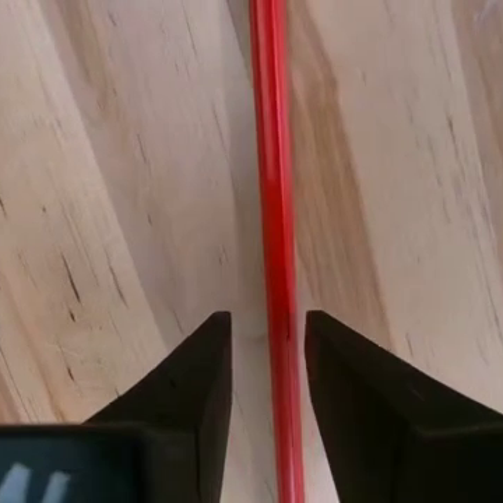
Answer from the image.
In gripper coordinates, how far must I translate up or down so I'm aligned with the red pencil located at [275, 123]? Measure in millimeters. up by 47 millimeters
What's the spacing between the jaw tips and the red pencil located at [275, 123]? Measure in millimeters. ~48 millimeters
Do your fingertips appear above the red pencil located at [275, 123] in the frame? no
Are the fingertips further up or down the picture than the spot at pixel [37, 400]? up
